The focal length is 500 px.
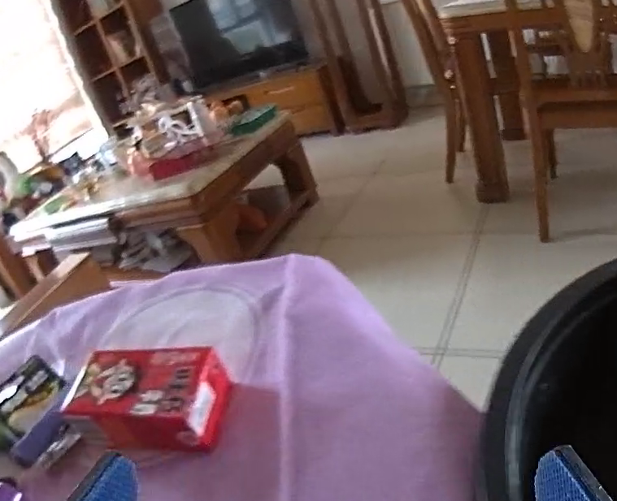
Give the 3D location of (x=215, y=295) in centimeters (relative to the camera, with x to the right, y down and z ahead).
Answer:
(-6.7, 3.2, 35.7)

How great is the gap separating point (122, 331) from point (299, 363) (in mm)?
169

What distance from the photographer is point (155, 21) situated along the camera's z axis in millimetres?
3590

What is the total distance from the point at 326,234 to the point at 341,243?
120mm

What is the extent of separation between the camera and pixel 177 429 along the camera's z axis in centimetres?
22.7

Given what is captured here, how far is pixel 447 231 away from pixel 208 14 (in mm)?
2626

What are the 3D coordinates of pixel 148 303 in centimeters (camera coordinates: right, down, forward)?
(-12.6, 3.9, 38.3)

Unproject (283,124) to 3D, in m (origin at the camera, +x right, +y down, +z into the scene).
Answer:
(-0.112, -0.557, 2.182)

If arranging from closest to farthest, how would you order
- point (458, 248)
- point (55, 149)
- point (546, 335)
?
1. point (546, 335)
2. point (458, 248)
3. point (55, 149)

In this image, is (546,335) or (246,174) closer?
(546,335)

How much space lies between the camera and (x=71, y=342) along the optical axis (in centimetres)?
38.0

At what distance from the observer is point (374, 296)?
161.8 centimetres

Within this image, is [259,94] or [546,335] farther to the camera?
[259,94]

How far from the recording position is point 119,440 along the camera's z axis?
0.814ft

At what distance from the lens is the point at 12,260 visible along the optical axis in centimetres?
263.1

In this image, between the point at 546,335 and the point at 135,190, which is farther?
the point at 135,190

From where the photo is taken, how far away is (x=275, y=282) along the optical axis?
0.34m

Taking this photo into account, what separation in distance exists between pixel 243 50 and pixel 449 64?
1.85m

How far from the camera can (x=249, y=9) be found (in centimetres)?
326.1

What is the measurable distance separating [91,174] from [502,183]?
1848mm

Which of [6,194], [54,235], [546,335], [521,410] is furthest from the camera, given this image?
[6,194]

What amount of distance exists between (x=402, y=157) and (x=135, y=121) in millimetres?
1359

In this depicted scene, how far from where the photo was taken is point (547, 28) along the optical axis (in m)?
1.27
